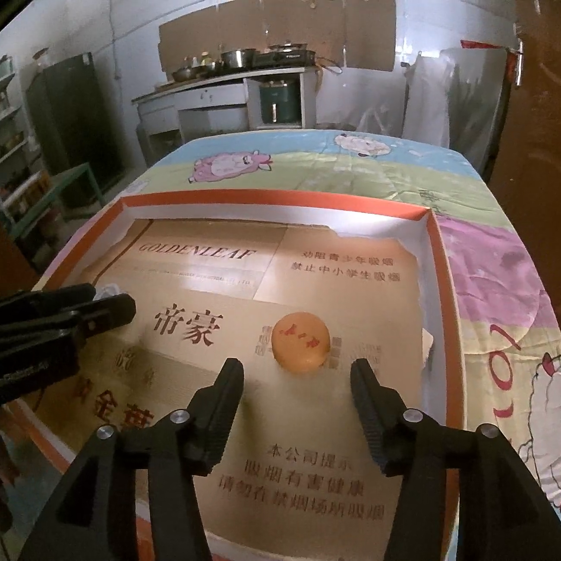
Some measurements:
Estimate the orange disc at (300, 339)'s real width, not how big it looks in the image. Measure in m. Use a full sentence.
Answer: To fit around the orange disc at (300, 339), the fingers should spread 0.029 m.
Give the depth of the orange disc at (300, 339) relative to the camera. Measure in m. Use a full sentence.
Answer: The depth of the orange disc at (300, 339) is 0.130 m.
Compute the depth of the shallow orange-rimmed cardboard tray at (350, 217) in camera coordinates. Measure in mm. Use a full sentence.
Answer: The range from the camera to the shallow orange-rimmed cardboard tray at (350, 217) is 194 mm.
